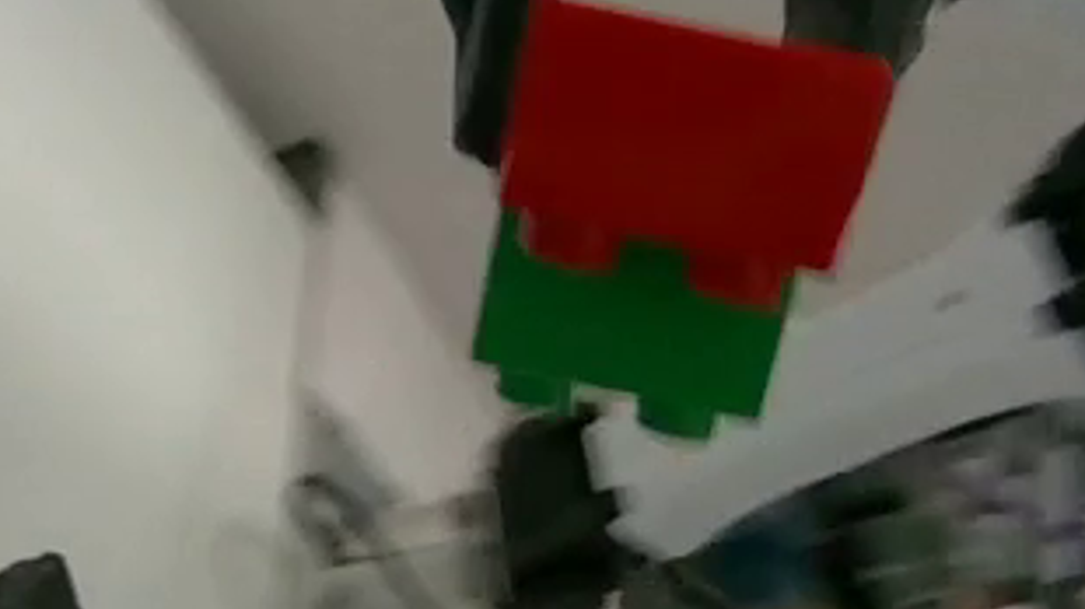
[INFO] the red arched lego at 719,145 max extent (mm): 32
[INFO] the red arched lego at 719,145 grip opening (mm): 19
